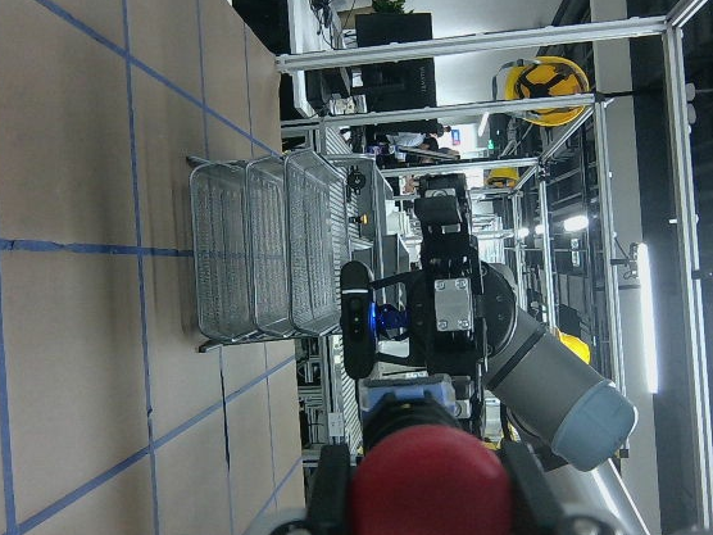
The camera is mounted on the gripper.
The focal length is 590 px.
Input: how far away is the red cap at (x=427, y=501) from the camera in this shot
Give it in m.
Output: 0.123 metres.
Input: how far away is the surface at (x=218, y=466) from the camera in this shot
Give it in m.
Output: 0.940 metres.
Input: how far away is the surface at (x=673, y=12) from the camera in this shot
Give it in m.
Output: 1.211 metres.
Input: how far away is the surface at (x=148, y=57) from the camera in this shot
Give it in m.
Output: 0.792 metres.
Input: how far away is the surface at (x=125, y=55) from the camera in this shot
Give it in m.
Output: 0.731 metres.
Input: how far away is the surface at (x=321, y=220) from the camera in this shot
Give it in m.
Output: 1.051 metres.
